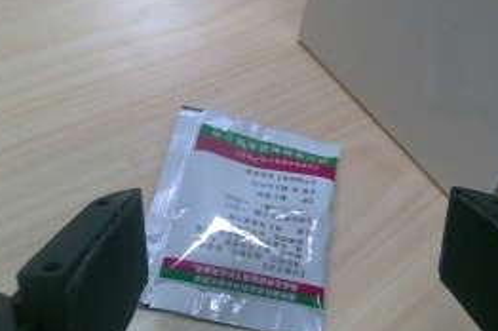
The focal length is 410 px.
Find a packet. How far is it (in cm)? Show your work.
Location: (240, 212)
Opposite edges: (152, 203), (325, 239)
Size in pixels = √((325 − 152)² + (239 − 203)²) = 177 px
Physical size ≈ 6.7 cm
Distance from the camera = focal length × physical size ÷ size in pixels = 410 × 6.7 ÷ 177 = 15.5 cm
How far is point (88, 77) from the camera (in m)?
0.19
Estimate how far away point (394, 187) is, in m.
0.18
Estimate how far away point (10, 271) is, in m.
0.14
